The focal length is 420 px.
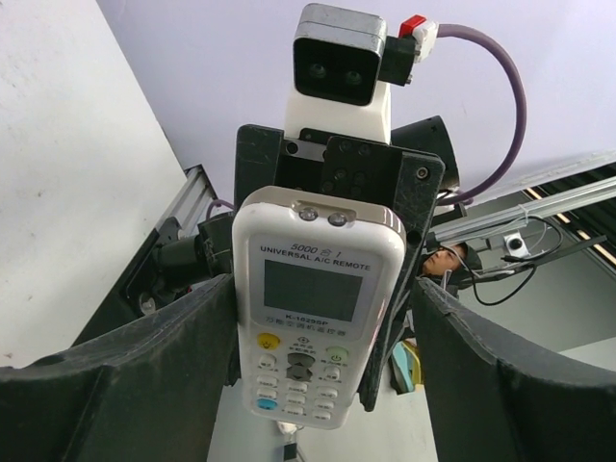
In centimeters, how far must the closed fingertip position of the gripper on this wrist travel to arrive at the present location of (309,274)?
2.6

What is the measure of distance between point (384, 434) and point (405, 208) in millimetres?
2562

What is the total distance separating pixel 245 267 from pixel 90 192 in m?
0.416

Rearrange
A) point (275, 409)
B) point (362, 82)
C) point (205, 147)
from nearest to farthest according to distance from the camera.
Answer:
point (275, 409), point (362, 82), point (205, 147)

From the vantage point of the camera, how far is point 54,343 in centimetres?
36.4

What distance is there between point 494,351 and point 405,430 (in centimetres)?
267.3

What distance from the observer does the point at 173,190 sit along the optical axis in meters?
0.683

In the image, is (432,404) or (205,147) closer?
(432,404)

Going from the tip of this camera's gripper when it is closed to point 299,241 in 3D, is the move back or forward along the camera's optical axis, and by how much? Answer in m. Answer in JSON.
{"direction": "back", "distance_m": 0.033}

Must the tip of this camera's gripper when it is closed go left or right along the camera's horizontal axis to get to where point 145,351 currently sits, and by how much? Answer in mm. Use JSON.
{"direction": "left", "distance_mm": 37}

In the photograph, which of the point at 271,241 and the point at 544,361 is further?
the point at 271,241

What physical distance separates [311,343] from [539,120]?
2.866 ft

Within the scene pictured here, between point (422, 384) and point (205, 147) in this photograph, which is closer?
point (205, 147)

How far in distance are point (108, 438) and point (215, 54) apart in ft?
2.448

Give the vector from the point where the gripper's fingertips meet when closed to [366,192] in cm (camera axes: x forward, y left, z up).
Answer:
(7.3, -2.5, 4.0)

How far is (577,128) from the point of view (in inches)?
33.21

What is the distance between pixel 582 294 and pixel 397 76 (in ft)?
11.289

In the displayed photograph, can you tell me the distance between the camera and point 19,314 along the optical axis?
34.1cm

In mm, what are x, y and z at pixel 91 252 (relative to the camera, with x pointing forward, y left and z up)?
(446, 222, -22)

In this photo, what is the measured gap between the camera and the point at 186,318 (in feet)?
0.335

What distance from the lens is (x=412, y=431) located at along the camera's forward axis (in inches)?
94.54

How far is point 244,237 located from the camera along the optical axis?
12.0 cm

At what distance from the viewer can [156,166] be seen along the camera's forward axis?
0.652 metres

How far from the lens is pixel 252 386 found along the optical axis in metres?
0.177

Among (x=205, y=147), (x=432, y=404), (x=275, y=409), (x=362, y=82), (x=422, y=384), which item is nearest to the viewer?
(x=432, y=404)

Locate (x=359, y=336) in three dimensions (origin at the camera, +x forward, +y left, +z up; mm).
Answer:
(141, -18, -36)

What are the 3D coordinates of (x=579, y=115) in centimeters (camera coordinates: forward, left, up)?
(83.1, -57.2, 24.3)
